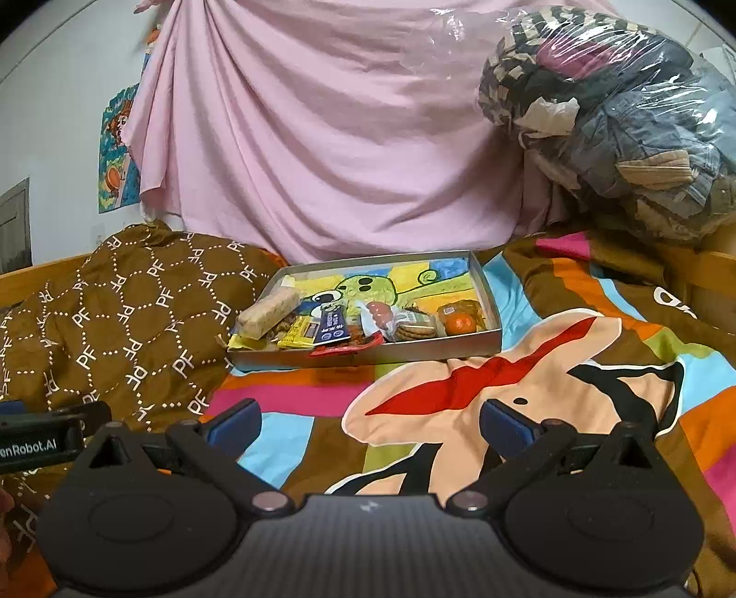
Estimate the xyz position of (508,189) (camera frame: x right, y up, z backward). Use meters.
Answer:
(0.293, 0.281, -0.656)

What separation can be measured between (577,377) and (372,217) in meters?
0.49

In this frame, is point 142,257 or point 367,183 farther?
point 367,183

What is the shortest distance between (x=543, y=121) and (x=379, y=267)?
0.38m

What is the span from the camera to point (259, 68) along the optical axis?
0.58 metres

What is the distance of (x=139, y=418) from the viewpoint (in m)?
0.29

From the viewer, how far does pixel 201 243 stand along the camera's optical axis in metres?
0.53

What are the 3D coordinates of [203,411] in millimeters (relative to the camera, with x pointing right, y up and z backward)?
(-199, -108, -359)

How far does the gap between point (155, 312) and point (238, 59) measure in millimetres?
606

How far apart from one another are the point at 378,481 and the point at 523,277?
35.8 cm

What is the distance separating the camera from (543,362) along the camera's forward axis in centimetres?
32.0

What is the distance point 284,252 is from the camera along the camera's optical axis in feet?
2.15

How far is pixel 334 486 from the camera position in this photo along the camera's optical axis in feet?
0.83

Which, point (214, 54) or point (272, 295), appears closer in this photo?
point (272, 295)

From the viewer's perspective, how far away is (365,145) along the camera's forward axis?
0.64 meters

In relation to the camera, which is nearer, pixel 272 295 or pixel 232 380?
pixel 232 380

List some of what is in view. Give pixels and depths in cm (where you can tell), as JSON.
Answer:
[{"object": "pale wrapped bar", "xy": [269, 311], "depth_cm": 44.8}, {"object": "colourful cartoon blanket", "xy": [506, 391]}, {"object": "dark blue packet", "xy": [332, 328], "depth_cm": 42.0}, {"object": "shallow grey tray", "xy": [396, 352], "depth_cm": 39.2}, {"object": "pink sheet", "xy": [345, 138], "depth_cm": 63.9}, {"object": "small orange fruit", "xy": [461, 324], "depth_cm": 37.6}]

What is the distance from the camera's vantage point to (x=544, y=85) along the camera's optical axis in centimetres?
36.7
